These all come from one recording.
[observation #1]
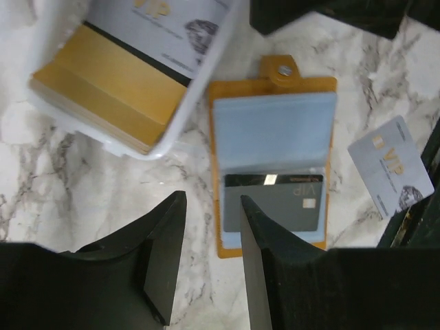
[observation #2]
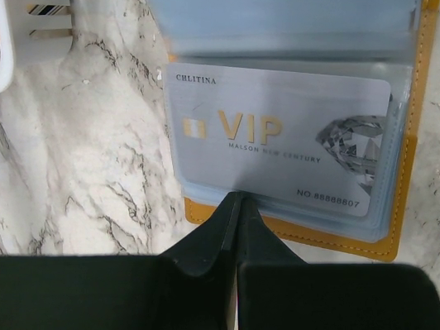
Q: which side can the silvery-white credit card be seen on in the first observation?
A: Right.
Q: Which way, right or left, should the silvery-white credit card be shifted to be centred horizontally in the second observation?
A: Left.
